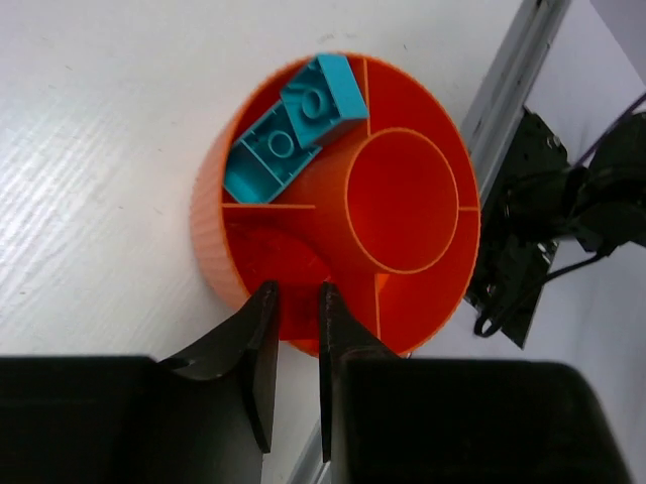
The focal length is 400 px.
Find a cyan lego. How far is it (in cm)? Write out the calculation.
Pixel: (324, 101)
Edge pixels: (308, 63), (337, 137)
Apparent span = √((337 - 308)² + (137 - 63)²) = 79 px
True span ≈ 3.5 cm
Depth = focal length · true span / apparent span = 400 · 3.5 / 79 = 17.7 cm
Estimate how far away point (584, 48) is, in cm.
44.8
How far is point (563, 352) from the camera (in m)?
0.415
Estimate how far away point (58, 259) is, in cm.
20.9
